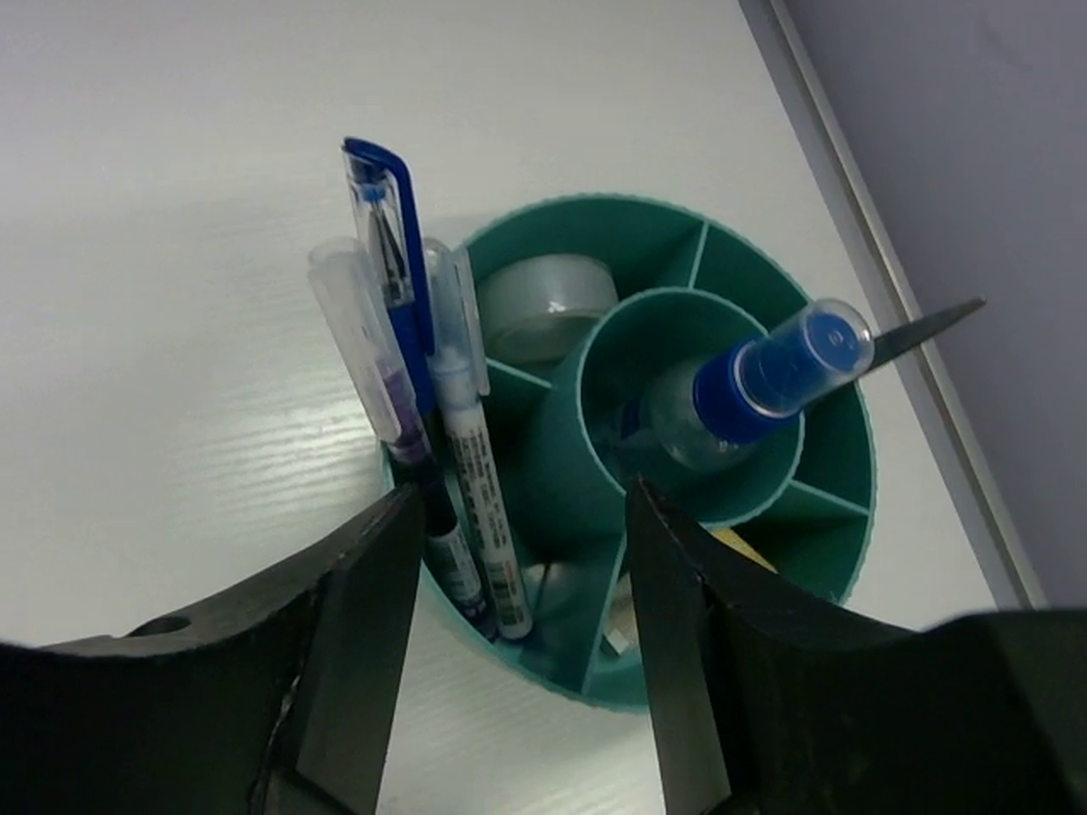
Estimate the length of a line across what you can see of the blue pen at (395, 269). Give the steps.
Actual size ≈ 6.5 cm
Opposite edges: (372, 144), (423, 414)
Size in the image = √((423 - 372)² + (414 - 144)²) = 275 px
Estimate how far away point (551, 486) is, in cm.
18.6
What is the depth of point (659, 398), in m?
0.174
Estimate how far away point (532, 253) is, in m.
0.214
